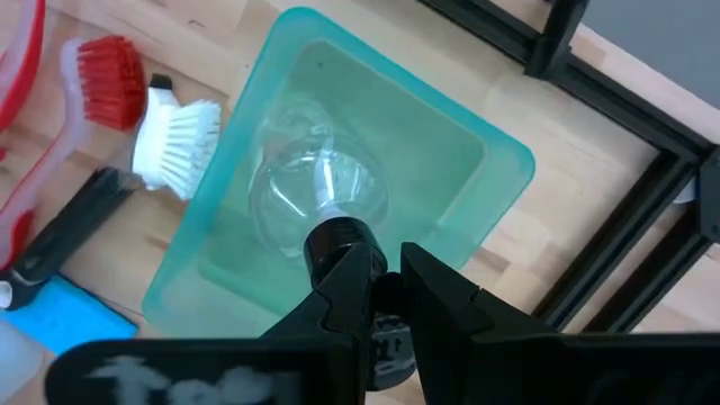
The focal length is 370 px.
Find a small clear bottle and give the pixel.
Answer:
[321, 179]

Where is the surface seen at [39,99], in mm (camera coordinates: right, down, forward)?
(-256, -81, 291)

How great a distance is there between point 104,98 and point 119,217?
0.362 ft

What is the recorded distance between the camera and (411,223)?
1.047ft

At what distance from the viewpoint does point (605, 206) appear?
0.312 meters

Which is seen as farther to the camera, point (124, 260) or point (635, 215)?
point (124, 260)

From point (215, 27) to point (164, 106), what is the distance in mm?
71

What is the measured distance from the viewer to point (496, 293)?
340 mm

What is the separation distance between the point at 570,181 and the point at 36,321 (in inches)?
19.47

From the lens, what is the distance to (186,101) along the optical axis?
0.290m

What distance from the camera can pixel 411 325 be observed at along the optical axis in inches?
3.72

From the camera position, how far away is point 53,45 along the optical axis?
0.278m

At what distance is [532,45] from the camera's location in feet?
0.847

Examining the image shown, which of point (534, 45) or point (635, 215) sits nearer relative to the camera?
point (534, 45)

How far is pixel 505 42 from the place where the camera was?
259 millimetres

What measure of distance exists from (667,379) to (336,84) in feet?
0.902

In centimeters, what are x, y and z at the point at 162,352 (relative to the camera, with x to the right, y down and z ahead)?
(-1.8, 1.4, 3.3)

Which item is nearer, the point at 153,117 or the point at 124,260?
the point at 153,117
